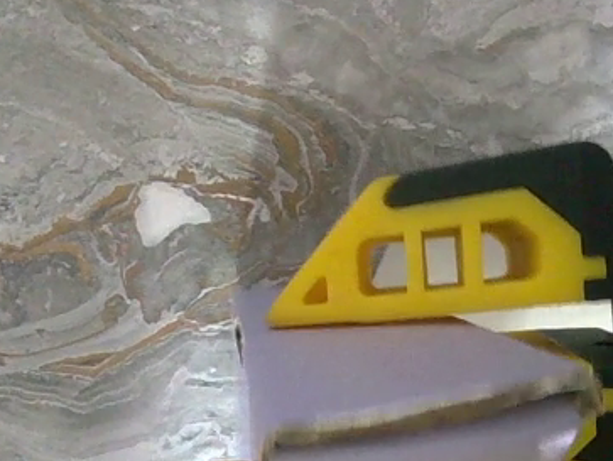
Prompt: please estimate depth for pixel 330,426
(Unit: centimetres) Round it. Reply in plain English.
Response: The camera sees pixel 330,426 at a depth of 8 centimetres.

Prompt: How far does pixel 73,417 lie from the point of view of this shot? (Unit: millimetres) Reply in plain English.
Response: The depth of pixel 73,417 is 213 millimetres.

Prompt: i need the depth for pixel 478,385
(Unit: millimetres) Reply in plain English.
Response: From the lens, pixel 478,385 is about 80 millimetres away.

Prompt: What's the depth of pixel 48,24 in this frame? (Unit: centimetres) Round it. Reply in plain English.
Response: Looking through the camera, pixel 48,24 is about 20 centimetres away.

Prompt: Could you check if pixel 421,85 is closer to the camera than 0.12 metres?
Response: no

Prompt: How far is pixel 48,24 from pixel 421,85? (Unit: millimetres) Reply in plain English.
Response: Straight-line distance, pixel 48,24 to pixel 421,85: 109 millimetres.

